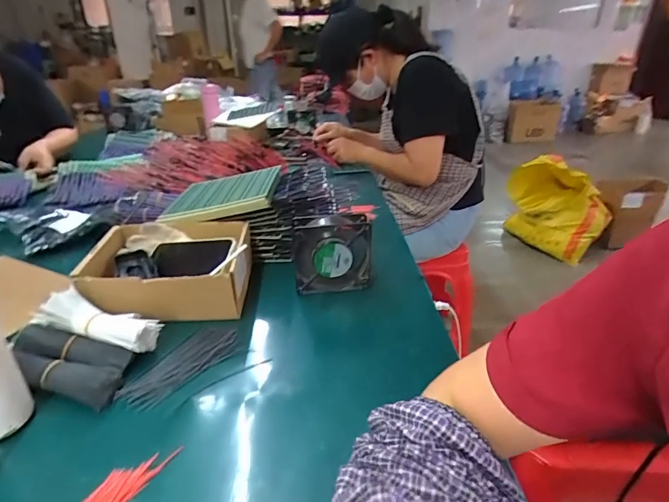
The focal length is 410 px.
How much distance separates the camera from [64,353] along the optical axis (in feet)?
1.667

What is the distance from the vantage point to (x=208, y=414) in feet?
1.488

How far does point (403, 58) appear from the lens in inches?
43.03

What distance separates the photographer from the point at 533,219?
7.288 feet

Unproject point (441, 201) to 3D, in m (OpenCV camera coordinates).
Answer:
(0.314, -0.143, 1.194)

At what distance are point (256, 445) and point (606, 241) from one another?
2.482m

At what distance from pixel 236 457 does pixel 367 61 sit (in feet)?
3.292

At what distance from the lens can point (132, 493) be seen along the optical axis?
377 mm

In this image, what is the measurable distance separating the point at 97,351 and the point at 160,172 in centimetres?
63.5

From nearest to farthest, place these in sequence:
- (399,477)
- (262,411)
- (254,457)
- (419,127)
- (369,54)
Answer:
(399,477)
(254,457)
(262,411)
(369,54)
(419,127)

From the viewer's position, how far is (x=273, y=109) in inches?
68.77

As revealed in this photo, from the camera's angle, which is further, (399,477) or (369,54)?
(369,54)

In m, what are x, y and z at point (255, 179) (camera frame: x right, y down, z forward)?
(-0.156, -0.141, 0.807)

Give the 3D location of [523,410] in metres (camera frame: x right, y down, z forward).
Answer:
(0.127, 0.108, 0.275)

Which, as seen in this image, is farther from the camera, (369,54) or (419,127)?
(419,127)

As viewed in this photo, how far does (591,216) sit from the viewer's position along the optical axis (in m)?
2.189

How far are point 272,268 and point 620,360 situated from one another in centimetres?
58.4

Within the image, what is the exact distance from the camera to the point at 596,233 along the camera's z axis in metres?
2.221

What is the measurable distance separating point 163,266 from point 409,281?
1.379ft

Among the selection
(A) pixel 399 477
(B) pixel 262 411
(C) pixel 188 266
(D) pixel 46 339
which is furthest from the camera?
(C) pixel 188 266

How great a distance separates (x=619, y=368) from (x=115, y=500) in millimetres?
417

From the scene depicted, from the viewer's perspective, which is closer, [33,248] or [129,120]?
[33,248]

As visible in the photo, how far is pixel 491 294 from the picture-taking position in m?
2.082
